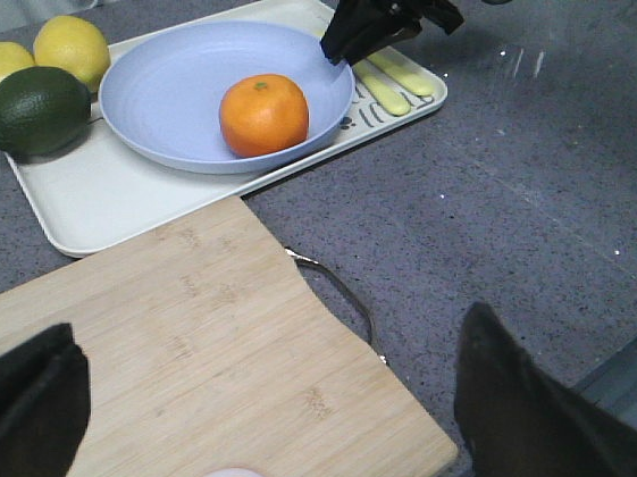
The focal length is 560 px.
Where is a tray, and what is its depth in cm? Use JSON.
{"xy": [94, 195], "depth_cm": 44.4}
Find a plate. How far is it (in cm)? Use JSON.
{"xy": [162, 91], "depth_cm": 54.4}
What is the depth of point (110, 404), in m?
0.313
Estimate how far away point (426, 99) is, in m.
0.524
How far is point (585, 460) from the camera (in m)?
0.070
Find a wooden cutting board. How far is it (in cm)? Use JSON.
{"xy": [225, 368], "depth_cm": 32.7}
